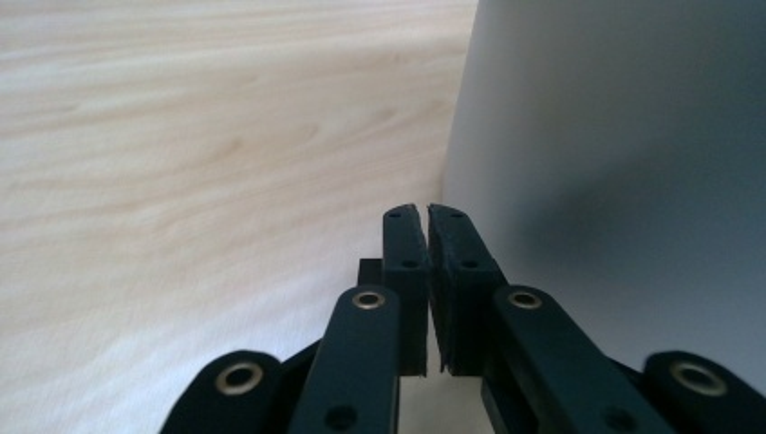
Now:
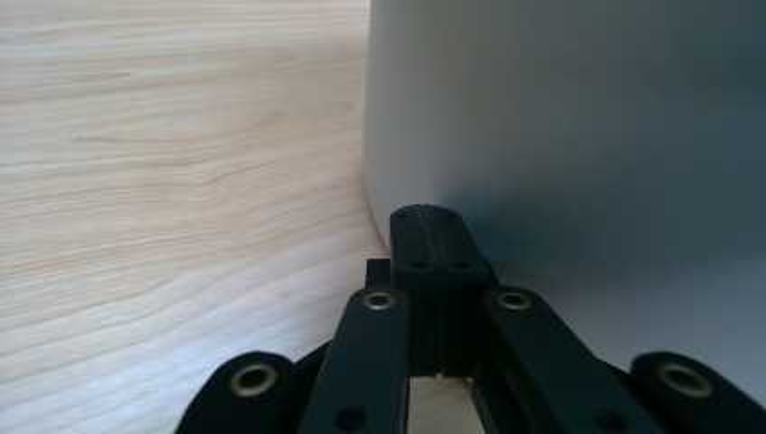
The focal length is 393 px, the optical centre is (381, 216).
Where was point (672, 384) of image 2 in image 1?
on the gripper
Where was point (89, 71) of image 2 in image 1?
[31, 106]
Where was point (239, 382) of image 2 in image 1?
on the gripper
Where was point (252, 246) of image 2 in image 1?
[199, 305]
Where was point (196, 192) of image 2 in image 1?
[140, 243]
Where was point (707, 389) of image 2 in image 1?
on the gripper
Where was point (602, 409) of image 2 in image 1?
on the gripper
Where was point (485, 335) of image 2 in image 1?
on the gripper
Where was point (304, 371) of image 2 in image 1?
on the gripper
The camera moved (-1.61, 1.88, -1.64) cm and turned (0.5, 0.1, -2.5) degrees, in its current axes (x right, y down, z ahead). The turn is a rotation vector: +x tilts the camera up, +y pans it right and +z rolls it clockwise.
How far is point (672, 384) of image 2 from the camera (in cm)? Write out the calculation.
Same point in image 1: it moves with the camera, so can't triangulate
Depth: about 5.7 cm
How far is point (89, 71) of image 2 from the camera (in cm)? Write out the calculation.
Same point in image 1: (31, 106)
Lens distortion: small
Without the rotation = (31, 106) rotated by (-0.5, -0.1, 2.5) degrees = (36, 94)
Shift in x = 36 - 89 = -53 px
Pixels from centre = 36 - 381 = -345 px
Depth = (focal length * move right - pixels from centre * move ahead) / shift = (393 * (-1.61) - (-345) * (-1.64)) / (-53) = (-632.73 - 565.8) / (-53) = -1198.53 / (-53) = 22.6 cm
